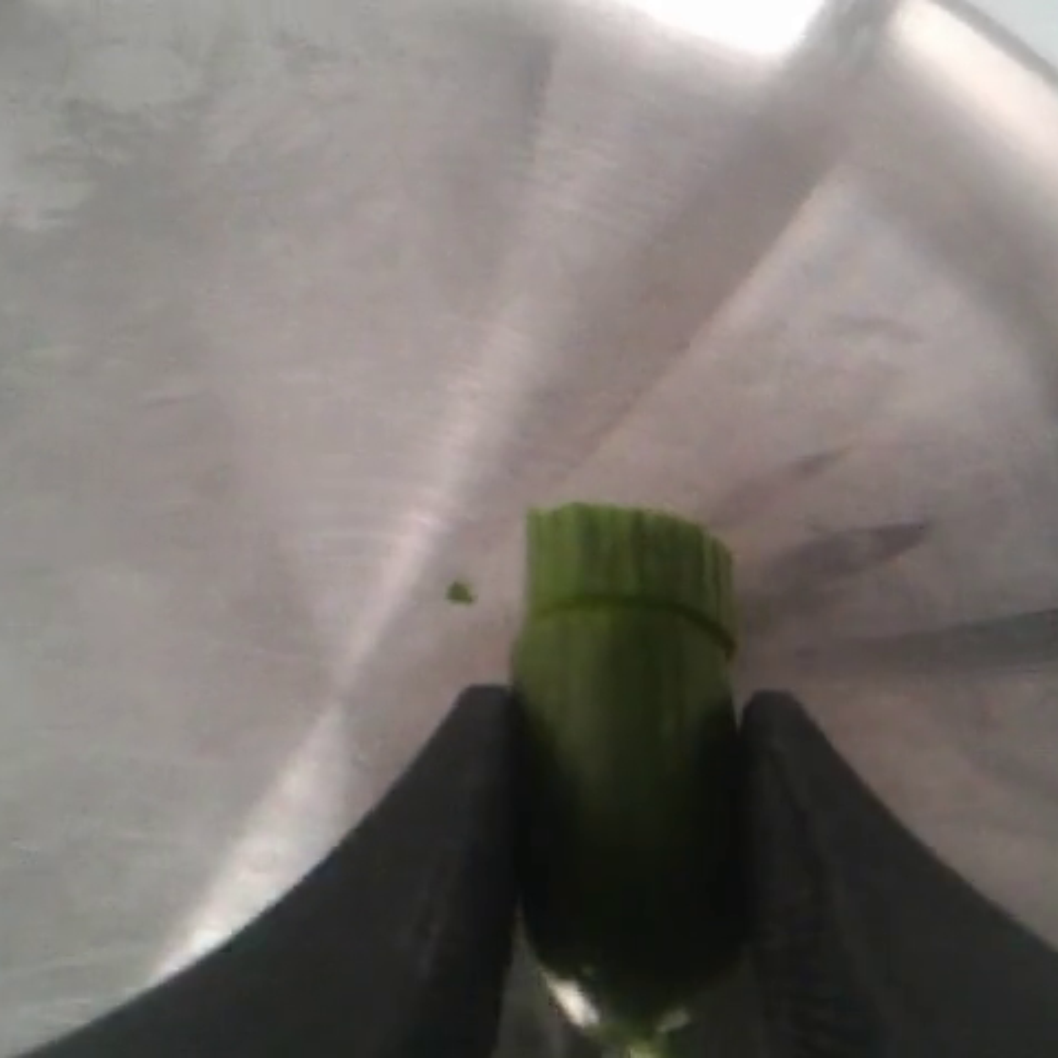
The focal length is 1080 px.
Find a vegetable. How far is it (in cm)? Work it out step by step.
Location: (627, 640)
Edge pixels: (528, 778), (738, 772)
Apparent span = sqrt((738 - 528)^2 + (778 - 772)^2) = 210 px
Physical span ≈ 2.1 cm
Distance = focal length * physical span / apparent span = 1080 * 2.1 / 210 = 10.8 cm
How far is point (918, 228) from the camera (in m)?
0.165
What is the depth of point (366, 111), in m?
0.174
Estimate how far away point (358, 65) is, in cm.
17.7
